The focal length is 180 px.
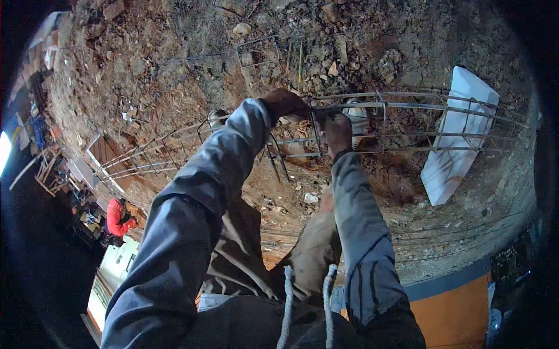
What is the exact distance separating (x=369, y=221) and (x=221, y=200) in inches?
9.82

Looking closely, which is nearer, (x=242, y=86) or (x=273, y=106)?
(x=273, y=106)

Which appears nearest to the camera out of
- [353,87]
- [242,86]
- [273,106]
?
[273,106]

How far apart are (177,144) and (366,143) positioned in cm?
100.6

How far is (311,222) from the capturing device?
0.555 m

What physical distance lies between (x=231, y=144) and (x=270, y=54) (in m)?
0.456

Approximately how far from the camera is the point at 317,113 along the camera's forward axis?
38.5 centimetres

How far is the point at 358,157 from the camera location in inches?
13.55

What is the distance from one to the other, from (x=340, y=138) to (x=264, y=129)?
0.527 feet

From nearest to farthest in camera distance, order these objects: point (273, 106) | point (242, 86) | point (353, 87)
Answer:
1. point (273, 106)
2. point (353, 87)
3. point (242, 86)

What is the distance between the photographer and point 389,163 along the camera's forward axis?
29.18 inches

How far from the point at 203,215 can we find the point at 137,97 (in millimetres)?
974

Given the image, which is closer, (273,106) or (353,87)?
(273,106)

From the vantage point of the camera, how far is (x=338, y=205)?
336 mm

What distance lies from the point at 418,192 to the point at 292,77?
0.963 metres

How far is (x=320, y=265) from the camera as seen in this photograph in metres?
0.407

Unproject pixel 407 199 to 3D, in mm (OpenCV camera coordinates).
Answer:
(839, 187, 896)

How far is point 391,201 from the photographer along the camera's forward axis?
94.1 cm

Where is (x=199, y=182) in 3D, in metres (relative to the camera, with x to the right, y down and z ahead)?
(-0.096, 0.016, 0.214)

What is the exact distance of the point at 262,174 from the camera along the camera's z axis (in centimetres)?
102.8

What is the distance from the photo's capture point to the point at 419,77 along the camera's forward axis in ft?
1.329

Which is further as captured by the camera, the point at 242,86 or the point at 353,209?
the point at 242,86

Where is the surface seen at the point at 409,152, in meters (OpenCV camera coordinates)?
(0.620, -0.080, 0.652)
